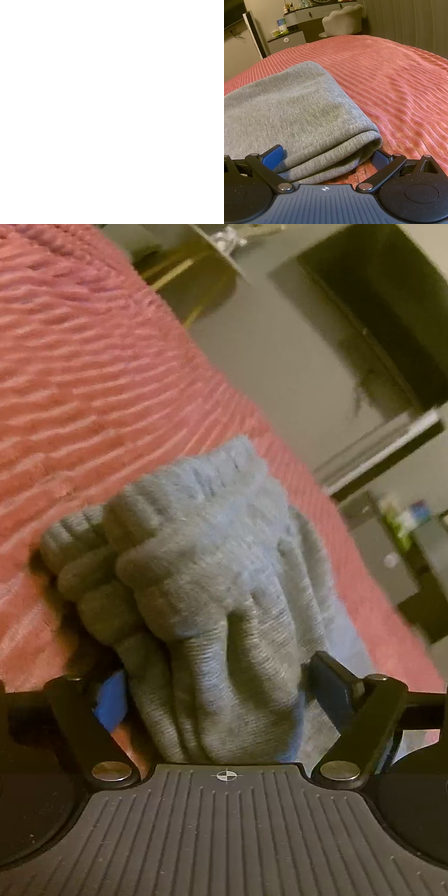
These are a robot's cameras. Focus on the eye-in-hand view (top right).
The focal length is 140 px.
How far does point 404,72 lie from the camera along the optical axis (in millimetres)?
266

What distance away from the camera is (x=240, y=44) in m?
1.312

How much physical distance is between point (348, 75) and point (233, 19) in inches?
73.23

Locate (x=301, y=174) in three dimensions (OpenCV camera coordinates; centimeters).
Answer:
(-3.3, 6.2, 12.0)

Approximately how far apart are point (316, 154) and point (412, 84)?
0.716 ft

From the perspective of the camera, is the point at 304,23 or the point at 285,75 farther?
the point at 304,23

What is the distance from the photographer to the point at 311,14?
3.802 ft

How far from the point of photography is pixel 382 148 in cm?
14.9

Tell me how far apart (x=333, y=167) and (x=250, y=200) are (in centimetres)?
9.5

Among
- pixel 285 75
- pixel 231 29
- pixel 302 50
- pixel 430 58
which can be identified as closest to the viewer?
pixel 285 75

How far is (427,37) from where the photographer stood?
0.755 metres

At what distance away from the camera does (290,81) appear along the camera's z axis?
0.250m

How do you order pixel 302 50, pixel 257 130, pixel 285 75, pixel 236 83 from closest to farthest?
pixel 257 130 → pixel 285 75 → pixel 236 83 → pixel 302 50

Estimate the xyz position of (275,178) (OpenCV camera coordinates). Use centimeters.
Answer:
(-3.1, 3.5, 6.0)

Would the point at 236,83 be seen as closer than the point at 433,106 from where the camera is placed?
No

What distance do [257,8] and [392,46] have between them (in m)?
1.716

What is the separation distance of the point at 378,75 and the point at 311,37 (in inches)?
53.17

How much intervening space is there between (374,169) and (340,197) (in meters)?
0.096

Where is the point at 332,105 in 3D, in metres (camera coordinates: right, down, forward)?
(-0.004, -0.008, 0.174)

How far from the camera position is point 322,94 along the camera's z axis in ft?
0.655

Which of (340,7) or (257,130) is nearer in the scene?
(257,130)

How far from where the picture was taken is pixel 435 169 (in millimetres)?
67

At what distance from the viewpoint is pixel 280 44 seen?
4.035 feet
